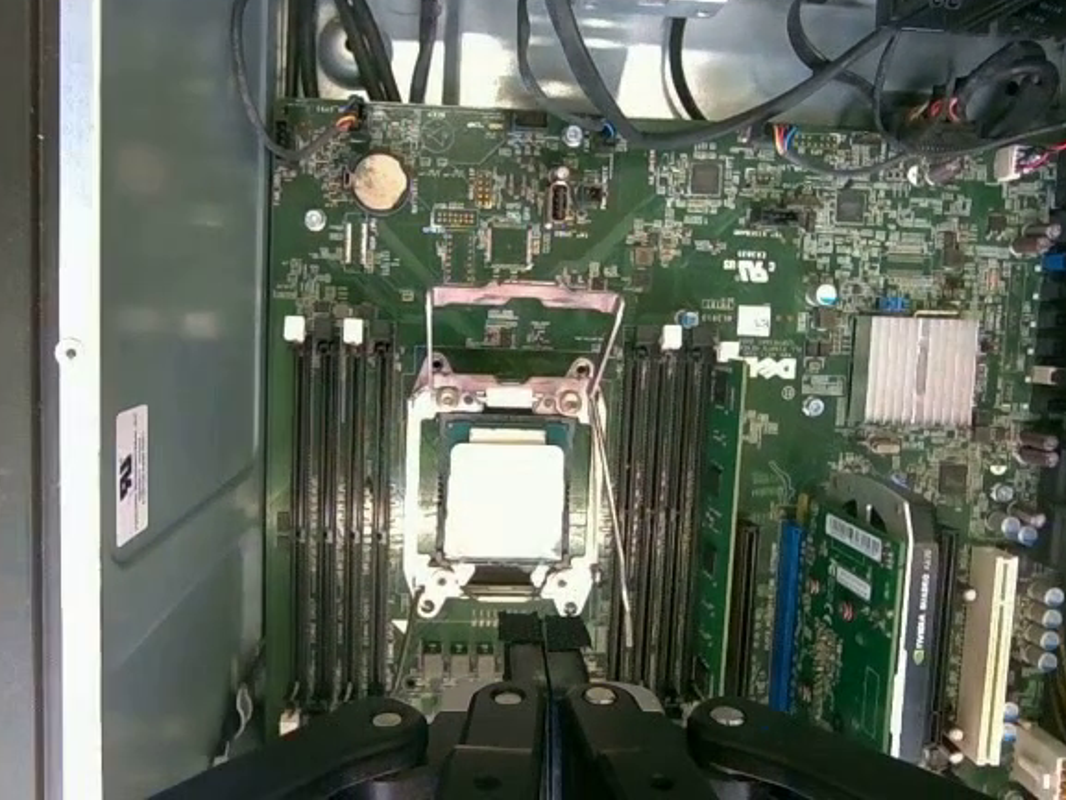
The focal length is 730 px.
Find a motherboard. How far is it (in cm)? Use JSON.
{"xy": [693, 401], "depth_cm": 28.5}
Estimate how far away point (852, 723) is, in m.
0.247
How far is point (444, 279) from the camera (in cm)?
27.8
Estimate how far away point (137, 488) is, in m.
0.172
